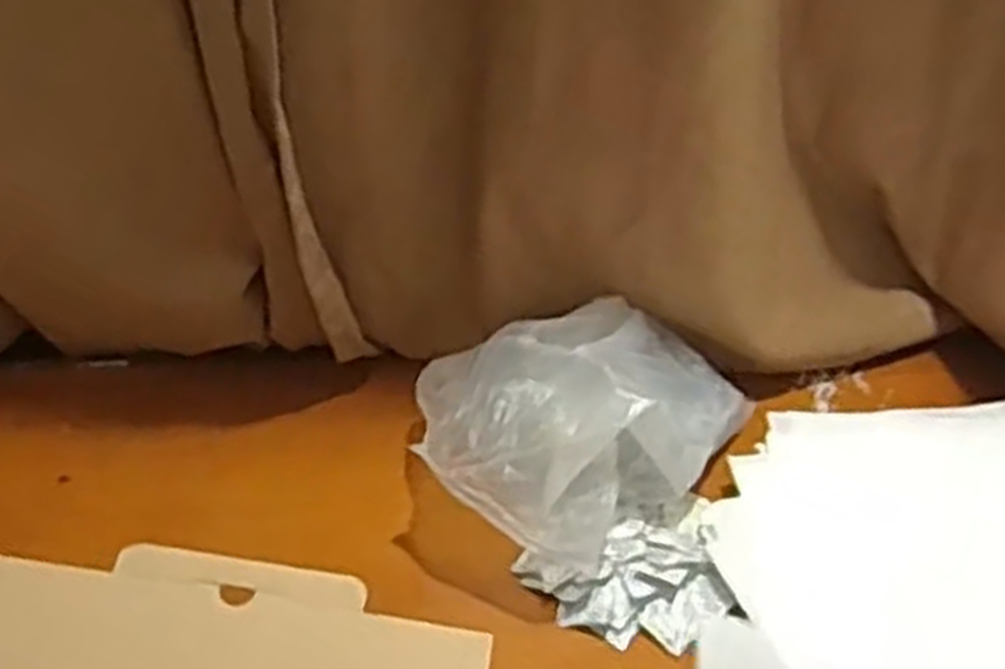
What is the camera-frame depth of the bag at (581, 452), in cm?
79.3
